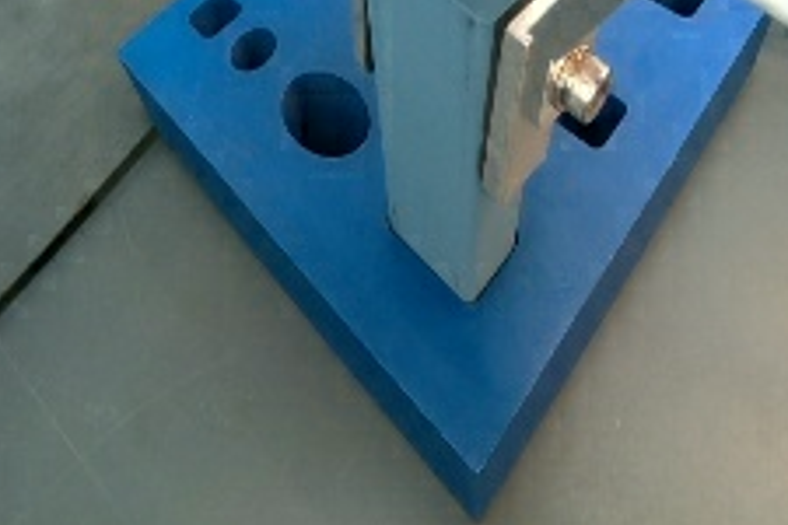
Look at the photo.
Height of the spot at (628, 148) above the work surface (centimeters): 4.9
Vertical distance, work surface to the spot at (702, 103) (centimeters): 4.9
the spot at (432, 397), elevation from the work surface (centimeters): 4.9
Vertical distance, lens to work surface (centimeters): 21.5
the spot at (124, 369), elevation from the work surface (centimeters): 0.0
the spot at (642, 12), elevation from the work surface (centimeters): 4.9
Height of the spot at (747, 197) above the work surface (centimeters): 0.0
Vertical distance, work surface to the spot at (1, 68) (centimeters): 5.4
